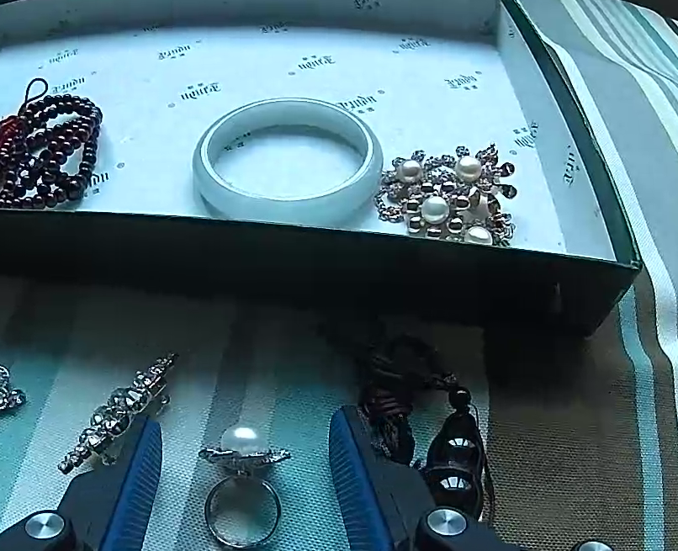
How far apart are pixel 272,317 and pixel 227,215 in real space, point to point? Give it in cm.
4.2 cm.

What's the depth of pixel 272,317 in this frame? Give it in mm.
152 mm.

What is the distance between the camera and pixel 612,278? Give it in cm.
12.9 cm.

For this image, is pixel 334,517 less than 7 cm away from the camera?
No.

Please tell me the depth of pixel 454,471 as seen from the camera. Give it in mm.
113 mm.

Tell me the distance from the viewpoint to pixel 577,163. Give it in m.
0.171 m.

